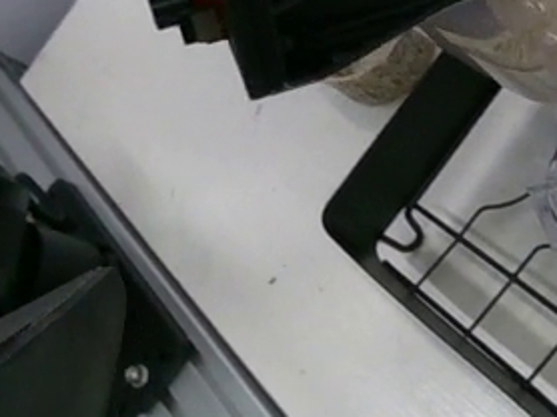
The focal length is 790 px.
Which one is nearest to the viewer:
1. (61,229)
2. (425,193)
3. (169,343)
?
(425,193)

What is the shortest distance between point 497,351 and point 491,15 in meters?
0.189

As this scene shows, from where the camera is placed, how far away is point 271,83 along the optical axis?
186 millimetres

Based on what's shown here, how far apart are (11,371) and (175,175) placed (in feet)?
1.435

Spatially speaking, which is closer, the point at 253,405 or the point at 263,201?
the point at 253,405

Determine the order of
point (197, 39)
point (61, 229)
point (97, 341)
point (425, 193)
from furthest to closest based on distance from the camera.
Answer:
point (61, 229)
point (425, 193)
point (197, 39)
point (97, 341)

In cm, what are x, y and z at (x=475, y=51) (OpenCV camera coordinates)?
(6.1, -4.9, 23.8)

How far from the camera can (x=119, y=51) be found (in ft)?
2.055

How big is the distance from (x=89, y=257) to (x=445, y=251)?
23.6 centimetres

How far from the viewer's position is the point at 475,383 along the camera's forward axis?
0.365 metres

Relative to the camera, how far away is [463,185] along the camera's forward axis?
15.65 inches

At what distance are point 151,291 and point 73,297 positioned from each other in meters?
0.382

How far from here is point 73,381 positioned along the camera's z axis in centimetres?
12.8

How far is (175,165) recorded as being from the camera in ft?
1.782

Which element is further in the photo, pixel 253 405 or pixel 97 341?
pixel 253 405

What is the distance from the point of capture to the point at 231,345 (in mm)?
463

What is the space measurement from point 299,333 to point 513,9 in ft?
0.843

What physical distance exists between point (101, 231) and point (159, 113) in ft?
0.307

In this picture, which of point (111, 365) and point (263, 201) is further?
point (263, 201)

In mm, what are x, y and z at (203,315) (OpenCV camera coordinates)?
(-45, 65, 488)

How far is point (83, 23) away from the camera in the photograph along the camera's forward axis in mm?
671

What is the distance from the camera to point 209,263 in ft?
1.622

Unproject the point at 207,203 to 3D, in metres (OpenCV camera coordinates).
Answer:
(-0.044, -0.004, 0.512)
